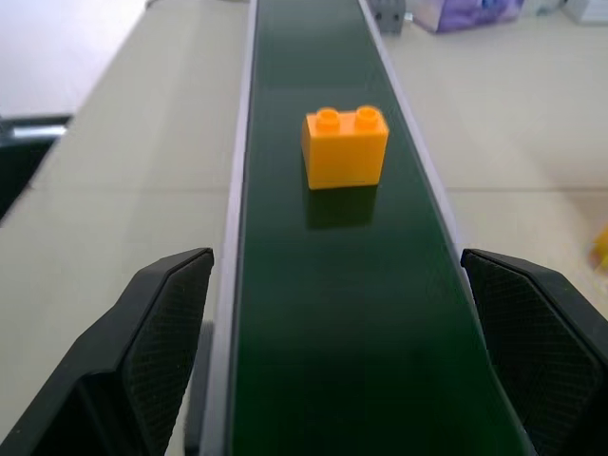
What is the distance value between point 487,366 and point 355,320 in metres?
0.037

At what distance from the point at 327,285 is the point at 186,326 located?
51 mm

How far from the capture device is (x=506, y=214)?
251 mm

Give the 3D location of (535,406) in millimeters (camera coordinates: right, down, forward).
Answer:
(43, 33, 69)

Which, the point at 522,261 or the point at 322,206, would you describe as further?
the point at 322,206

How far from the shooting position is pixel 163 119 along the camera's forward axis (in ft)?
1.057

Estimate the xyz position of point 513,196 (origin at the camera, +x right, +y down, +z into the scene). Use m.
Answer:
(0.145, -0.024, 0.263)

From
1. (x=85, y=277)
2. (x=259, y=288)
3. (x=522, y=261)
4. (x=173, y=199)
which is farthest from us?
(x=173, y=199)

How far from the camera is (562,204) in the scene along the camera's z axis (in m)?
0.258

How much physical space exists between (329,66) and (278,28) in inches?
2.76

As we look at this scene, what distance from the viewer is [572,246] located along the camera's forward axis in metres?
0.233

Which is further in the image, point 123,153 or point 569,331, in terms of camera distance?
point 123,153

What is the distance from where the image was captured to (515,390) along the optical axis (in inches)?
3.00

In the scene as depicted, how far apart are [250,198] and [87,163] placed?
19.7 cm

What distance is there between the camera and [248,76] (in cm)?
22.4

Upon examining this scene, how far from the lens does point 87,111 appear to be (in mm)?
331

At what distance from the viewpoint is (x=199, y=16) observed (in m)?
0.472

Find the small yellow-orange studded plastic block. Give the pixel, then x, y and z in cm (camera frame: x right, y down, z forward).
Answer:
[344,145], at (1.5, -3.2, 14.2)
